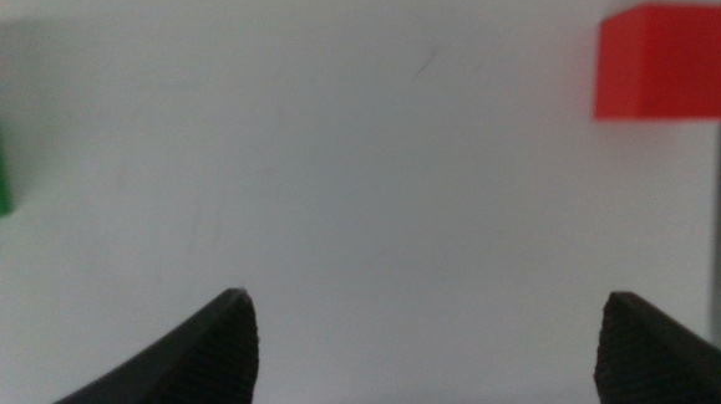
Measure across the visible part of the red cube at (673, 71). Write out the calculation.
Actual size ~ 5.2 cm
Edges: (673, 3), (673, 119)
Size in pixels = 119 - 3 = 116 px
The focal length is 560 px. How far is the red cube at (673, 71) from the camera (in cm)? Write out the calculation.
Depth = focal length * actual size / size in pixels = 560 * 5.2 / 116 = 25.1 cm
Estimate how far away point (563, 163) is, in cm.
31.1
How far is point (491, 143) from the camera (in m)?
0.305
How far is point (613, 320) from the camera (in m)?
0.111
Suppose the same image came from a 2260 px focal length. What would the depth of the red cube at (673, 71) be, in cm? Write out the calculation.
Depth = focal length * actual size / size in pixels = 2260 * 5.2 / 116 = 101.3 cm
